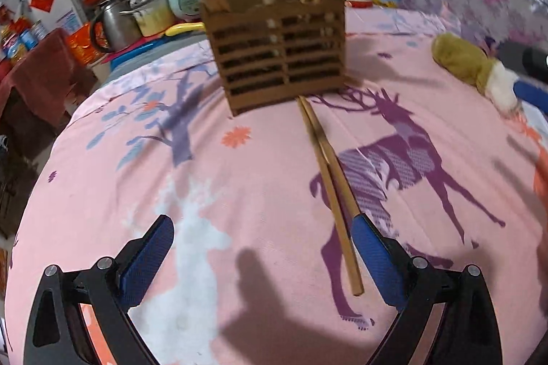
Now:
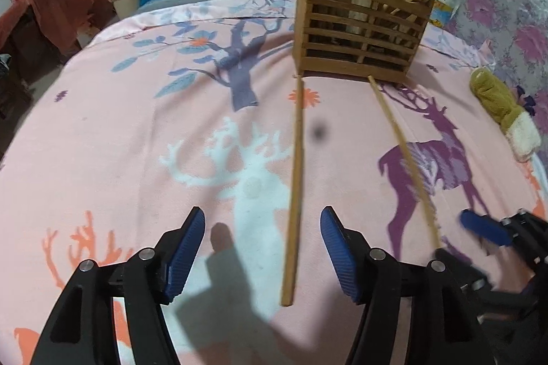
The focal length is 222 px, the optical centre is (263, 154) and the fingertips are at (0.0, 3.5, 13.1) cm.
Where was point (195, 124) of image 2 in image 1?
[145, 187]
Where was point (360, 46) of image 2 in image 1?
[281, 67]
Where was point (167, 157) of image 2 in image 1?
[127, 219]
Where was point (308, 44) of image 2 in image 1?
[229, 84]
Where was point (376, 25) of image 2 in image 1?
[288, 41]
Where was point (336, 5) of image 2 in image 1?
[240, 39]
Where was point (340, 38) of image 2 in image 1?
[257, 67]
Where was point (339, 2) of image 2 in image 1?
[242, 35]
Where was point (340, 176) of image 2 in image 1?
[267, 208]
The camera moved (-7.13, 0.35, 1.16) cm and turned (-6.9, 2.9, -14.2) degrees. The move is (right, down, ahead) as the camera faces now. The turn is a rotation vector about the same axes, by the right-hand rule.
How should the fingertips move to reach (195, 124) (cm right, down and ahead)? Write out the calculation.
Match in image 1: (145, 187)
Lens distortion: too large to triangulate
Depth ~ 18.1 cm
Right of the camera ~ -5.8 cm
Down from the camera ~ -2.6 cm
Offset = (right, down, depth) - fingertips = (-5.8, -2.6, 18.1) - (0.0, 3.5, 13.1) = (-5.8, -6.1, 5.0) cm
Would the fingertips close on that exact spot? no
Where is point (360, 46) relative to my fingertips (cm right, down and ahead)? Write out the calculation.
Match in image 1: (281, 67)
Lens distortion: too large to triangulate
Depth ~ 20.4 cm
Right of the camera ~ 10.6 cm
Down from the camera ~ -11.8 cm
Offset = (right, down, depth) - fingertips = (10.6, -11.8, 20.4) - (0.0, 3.5, 13.1) = (10.6, -15.3, 7.3) cm
Would the fingertips close on that exact spot? no
